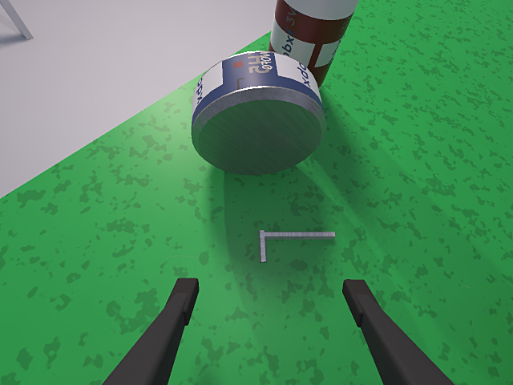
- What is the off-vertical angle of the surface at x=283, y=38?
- Approx. 0°
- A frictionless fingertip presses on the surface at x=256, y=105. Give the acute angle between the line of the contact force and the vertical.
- Approx. 90°
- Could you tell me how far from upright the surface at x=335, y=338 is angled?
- Approx. 90°
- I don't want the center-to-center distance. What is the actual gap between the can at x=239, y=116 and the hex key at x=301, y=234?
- Approx. 4.4 cm
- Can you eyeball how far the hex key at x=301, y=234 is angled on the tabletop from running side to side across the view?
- Approx. 2°
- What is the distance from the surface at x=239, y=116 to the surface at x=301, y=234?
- Approx. 9.2 cm
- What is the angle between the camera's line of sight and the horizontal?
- Approx. 63°
